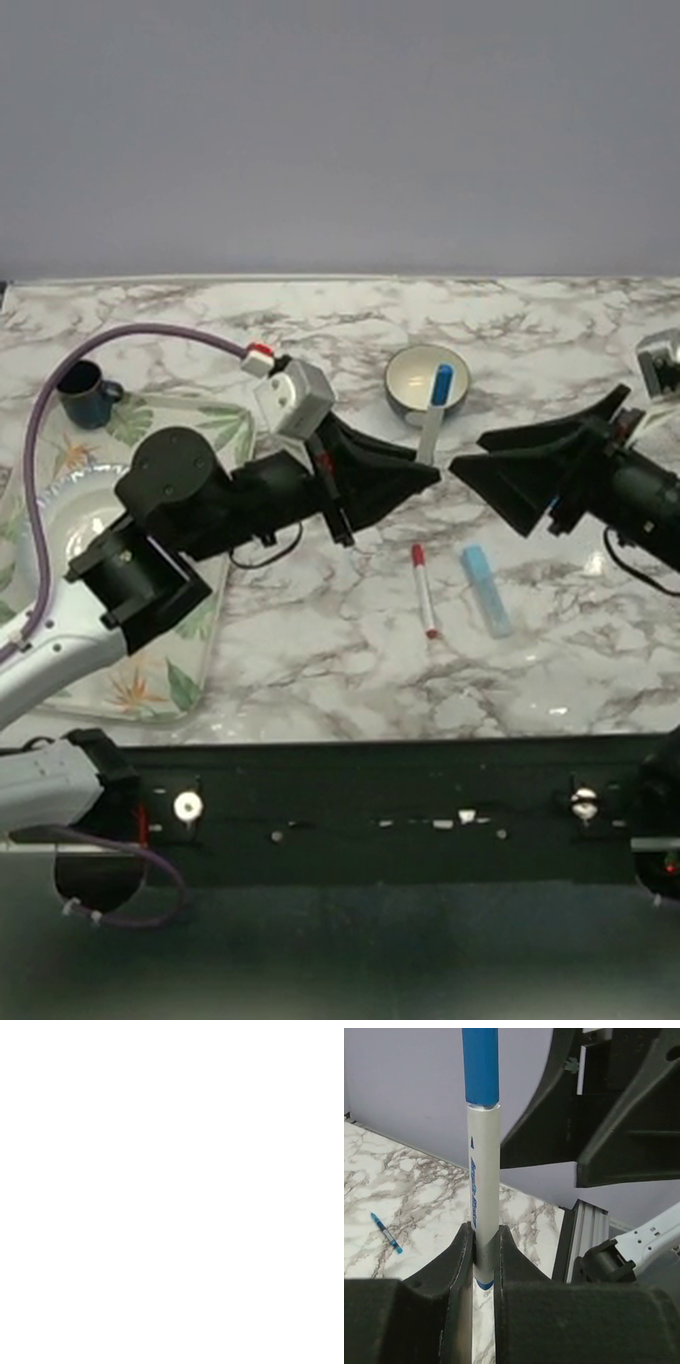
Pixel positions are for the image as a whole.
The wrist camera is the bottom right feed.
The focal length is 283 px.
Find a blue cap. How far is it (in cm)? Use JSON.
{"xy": [481, 1063], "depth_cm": 8.9}
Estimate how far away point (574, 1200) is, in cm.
81.1
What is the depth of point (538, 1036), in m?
0.61
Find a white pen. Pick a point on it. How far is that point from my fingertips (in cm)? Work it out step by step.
Where the fingertips would meet: at (488, 1231), depth ~ 14.9 cm
White pen: at (484, 1185), depth ~ 11.1 cm
Ahead = object depth - fingertip depth = 11.1 - 14.9 = -3.8 cm
Right of the fingertips ~ 0.0 cm
Down from the fingertips ~ -2.3 cm
Distance = sqrt(ahead**2 + right**2 + down**2) = sqrt((-3.8)**2 + 0.0**2 + (-2.3)**2) = 4.4 cm
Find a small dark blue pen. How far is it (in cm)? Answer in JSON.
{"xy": [385, 1233], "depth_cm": 56.2}
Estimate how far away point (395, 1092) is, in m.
0.79
